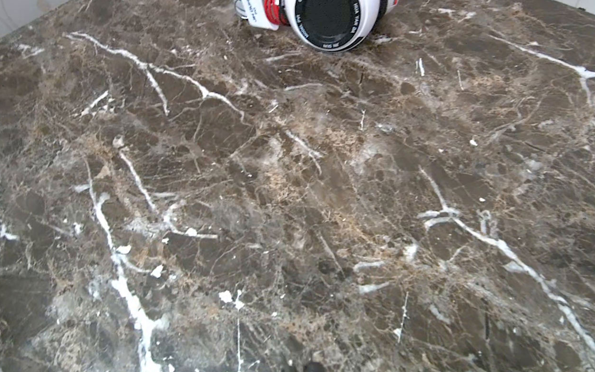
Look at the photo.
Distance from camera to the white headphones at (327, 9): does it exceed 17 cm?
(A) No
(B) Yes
(B)
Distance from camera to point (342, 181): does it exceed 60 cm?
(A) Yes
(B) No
(B)
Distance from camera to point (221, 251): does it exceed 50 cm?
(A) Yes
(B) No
(B)
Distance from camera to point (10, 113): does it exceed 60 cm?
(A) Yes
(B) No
(B)
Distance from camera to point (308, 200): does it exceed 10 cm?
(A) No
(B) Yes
(B)
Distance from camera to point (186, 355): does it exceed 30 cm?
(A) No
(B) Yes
(A)
